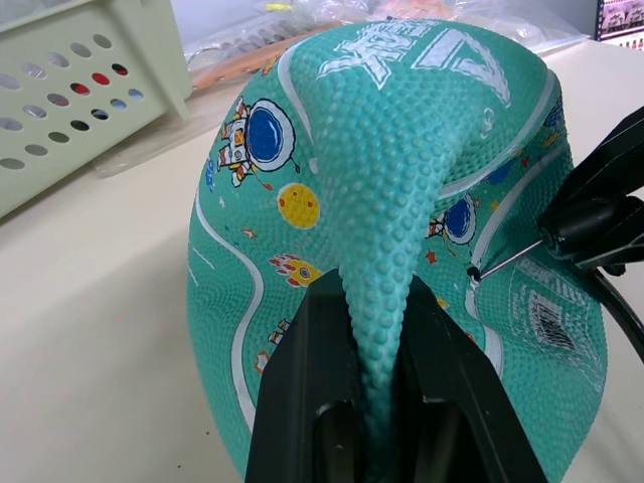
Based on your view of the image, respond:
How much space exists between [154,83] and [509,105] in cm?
30.4

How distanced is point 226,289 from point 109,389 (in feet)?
0.35

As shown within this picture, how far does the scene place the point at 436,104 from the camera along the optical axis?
76 millimetres

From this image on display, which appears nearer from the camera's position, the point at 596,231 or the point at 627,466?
the point at 596,231

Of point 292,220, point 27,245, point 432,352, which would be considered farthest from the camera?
point 27,245

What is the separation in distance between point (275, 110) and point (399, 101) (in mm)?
44

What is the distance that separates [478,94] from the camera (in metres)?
0.09

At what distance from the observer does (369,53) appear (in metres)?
0.09

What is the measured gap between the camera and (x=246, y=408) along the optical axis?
11.4 centimetres

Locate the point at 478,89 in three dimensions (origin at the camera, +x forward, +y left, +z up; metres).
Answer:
(0.092, -0.035, 0.035)

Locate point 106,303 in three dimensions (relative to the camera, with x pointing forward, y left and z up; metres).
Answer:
(0.231, 0.127, -0.036)

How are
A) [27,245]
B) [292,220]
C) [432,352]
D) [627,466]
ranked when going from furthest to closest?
1. [27,245]
2. [627,466]
3. [292,220]
4. [432,352]

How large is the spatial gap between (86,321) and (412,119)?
8.80 inches

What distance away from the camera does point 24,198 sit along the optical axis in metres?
0.27

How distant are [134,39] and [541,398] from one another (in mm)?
338

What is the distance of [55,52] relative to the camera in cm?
25.8

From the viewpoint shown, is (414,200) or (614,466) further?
(614,466)

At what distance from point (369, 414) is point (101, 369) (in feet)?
0.62

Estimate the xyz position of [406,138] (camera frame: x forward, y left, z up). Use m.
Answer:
(0.067, -0.014, 0.017)

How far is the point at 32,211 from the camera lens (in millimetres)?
289

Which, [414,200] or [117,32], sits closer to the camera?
[414,200]

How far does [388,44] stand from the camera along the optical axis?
92 millimetres

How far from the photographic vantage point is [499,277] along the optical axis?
15.1 cm
